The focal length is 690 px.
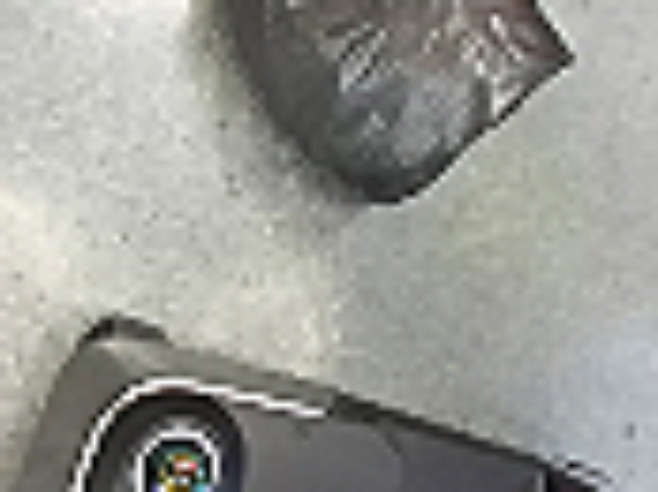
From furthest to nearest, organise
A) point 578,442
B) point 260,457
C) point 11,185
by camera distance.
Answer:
1. point 578,442
2. point 11,185
3. point 260,457

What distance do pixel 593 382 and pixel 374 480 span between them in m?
0.60

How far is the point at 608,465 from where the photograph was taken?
1.00 meters

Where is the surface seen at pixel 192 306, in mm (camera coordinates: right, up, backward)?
(-145, -66, -749)

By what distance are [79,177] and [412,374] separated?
44.8cm

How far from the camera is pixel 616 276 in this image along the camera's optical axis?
1.02m

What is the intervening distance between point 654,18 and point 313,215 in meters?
0.69

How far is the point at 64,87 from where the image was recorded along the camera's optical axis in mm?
713

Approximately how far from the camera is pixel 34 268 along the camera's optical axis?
698mm

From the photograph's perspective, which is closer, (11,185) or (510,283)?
(11,185)

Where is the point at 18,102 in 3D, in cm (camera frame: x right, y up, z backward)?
(-30.1, 14.0, -69.8)

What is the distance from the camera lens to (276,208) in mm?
792

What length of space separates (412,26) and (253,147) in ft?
0.79

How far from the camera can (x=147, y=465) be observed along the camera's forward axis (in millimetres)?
436

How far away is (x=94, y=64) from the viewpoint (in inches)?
28.51

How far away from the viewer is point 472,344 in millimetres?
901

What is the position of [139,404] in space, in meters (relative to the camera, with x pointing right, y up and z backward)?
(-0.122, -0.103, -0.452)

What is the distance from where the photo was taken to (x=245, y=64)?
0.79 m

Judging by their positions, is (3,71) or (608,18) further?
(608,18)

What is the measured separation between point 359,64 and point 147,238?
287 millimetres

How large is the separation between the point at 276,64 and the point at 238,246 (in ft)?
0.67

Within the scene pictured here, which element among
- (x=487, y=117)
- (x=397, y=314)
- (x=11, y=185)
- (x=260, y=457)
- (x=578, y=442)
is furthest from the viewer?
(x=578, y=442)

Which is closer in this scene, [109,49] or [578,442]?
[109,49]
